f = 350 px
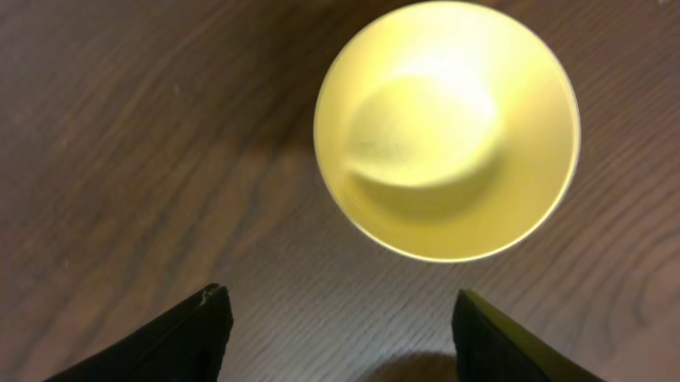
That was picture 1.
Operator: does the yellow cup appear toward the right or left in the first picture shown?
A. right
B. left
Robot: A.
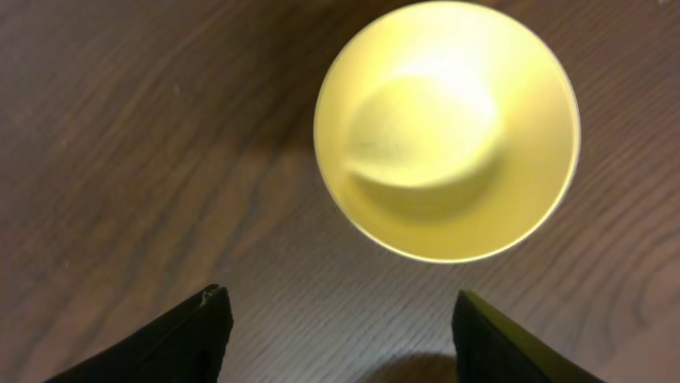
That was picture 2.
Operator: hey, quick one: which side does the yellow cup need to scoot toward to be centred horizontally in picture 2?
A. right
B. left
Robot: B.
